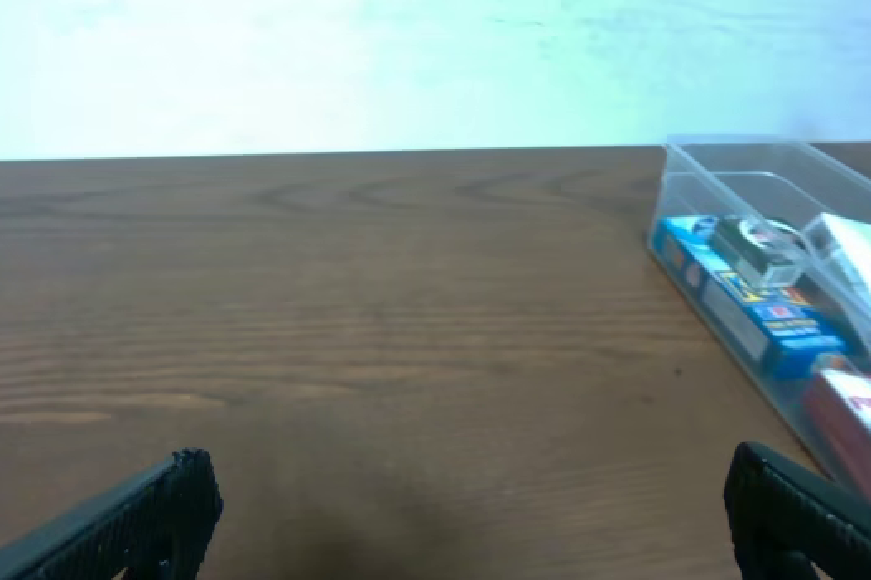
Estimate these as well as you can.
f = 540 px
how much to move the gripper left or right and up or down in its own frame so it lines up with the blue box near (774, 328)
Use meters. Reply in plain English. In the end effector's frame, pointing the fingers straight at the blue box near (774, 328) calls for a shift of 0.207 meters to the right and 0.110 meters down.
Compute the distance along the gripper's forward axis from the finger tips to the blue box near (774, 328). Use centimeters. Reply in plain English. Counting only the direction the gripper points, the blue box near (774, 328) is ahead of the jaw tips by 23.3 centimeters.
